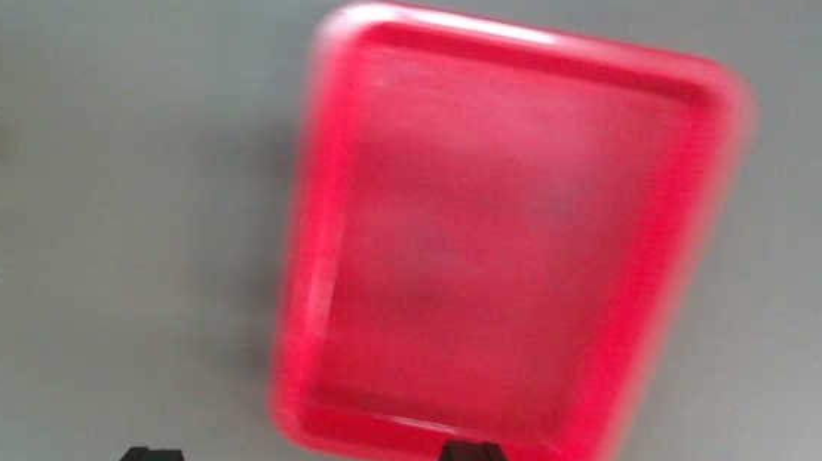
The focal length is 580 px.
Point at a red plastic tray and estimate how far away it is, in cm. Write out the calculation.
Location: (514, 184)
Opposite edges: (295, 216), (681, 285)
Span in the image = sqrt((681 - 295)**2 + (285 - 216)**2) = 392 px
Actual span ~ 28.7 cm
Distance = focal length * actual span / span in the image = 580 * 28.7 / 392 = 42.5 cm
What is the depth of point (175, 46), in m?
0.392
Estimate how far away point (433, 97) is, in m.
0.388
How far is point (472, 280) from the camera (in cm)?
43.1
